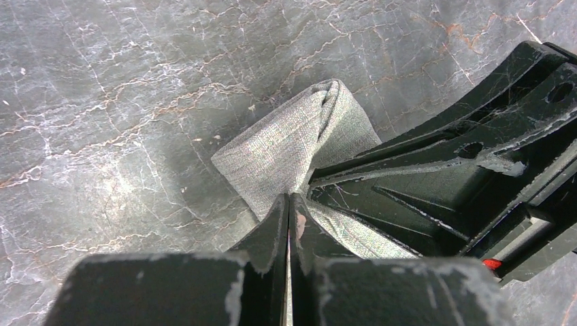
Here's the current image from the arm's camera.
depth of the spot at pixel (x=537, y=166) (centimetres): 11.1
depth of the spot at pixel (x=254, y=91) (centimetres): 17.1
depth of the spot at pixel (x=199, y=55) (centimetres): 15.8
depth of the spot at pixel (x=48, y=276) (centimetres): 14.3
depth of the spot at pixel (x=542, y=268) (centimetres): 12.6
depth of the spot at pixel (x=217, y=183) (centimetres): 16.9
